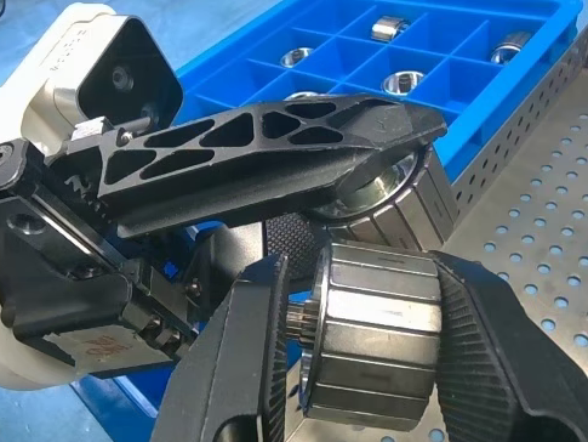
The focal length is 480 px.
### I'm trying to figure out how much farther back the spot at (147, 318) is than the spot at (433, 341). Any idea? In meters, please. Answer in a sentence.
Relative to the camera, the spot at (147, 318) is deeper than the spot at (433, 341) by 0.028 m.

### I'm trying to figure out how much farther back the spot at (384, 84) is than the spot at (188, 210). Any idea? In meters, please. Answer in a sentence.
Relative to the camera, the spot at (384, 84) is deeper than the spot at (188, 210) by 0.251 m.

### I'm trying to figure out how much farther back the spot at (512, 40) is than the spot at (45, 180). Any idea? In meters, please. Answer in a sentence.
Relative to the camera, the spot at (512, 40) is deeper than the spot at (45, 180) by 0.236 m.

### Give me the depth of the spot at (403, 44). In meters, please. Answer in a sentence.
The camera sees the spot at (403, 44) at a depth of 0.378 m.

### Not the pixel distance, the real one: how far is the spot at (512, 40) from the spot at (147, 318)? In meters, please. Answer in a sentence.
The straight-line distance between the spot at (512, 40) and the spot at (147, 318) is 0.334 m.

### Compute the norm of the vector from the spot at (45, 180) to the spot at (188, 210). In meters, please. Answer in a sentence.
Going straight from the spot at (45, 180) to the spot at (188, 210) covers 0.033 m.

